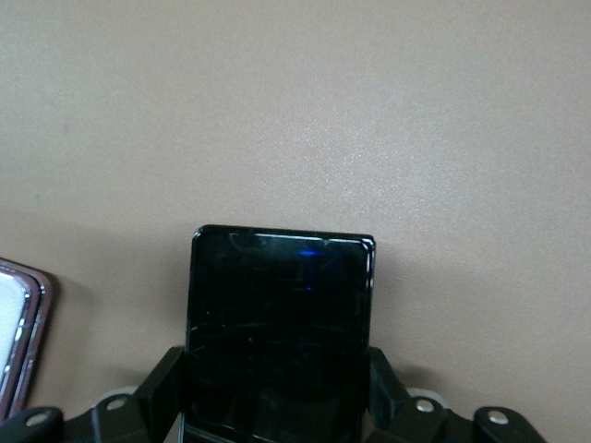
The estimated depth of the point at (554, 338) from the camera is 0.141 meters.
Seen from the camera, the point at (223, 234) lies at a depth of 0.134 meters.
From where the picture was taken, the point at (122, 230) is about 0.151 meters away.
